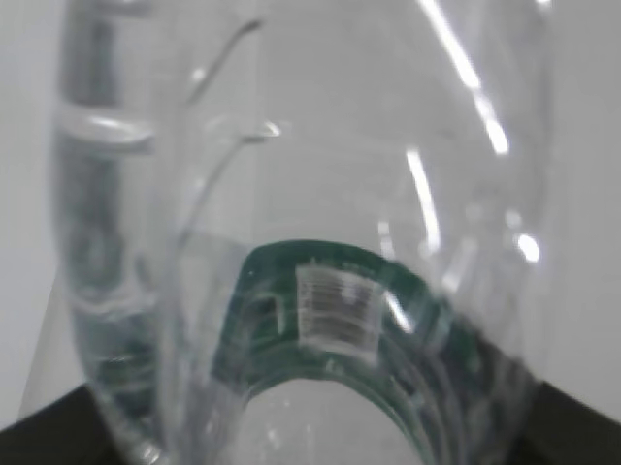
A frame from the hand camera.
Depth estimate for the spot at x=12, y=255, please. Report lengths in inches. 15.5 inches.
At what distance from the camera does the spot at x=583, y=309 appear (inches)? 13.1 inches.
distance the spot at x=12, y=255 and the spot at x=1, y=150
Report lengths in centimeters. 8.7 centimeters.
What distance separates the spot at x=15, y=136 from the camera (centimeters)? 38.6 centimeters.
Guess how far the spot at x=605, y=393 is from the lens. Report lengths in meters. 0.326 meters.
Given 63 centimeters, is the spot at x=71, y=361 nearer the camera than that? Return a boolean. True
